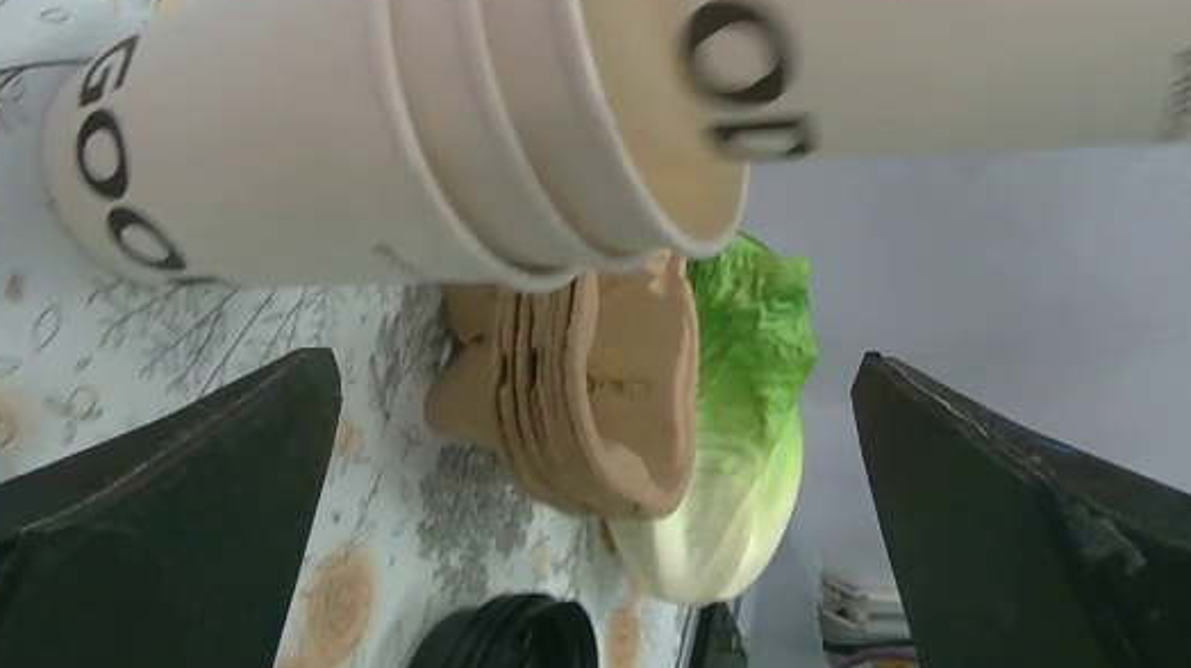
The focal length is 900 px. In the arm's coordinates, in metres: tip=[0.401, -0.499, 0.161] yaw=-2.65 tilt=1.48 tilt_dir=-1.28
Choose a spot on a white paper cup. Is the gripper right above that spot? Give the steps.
White paper cup: at (237, 144)
Where the gripper would land: (73, 454)
Gap right in the image ≈ -0.031 m (measured in the arm's xy plane; from this camera angle, the point appears right of the landing spot)
Gap up in the image ≈ 0.045 m
Image right, in the arm's axes = (cos(yaw), sin(yaw)) = (cos(-2.65), sin(-2.65)) = (-0.882, -0.472)
Image up, in the arm's axes = (-sin(yaw), cos(yaw)) = (0.472, -0.882)
Move = gap right × image right + gap up × image up = -0.031 × (-0.882, -0.472) + 0.045 × (0.472, -0.882) = (0.049, -0.025) m
Goal = tip + move = (0.401, -0.499) + (0.049, -0.025) = (0.450, -0.524) m
Length of the move = √(0.049² + (-0.025)²) = 0.055 m
Lined up (within 0.02 m)? 0.055 ≥ 0.02, so no
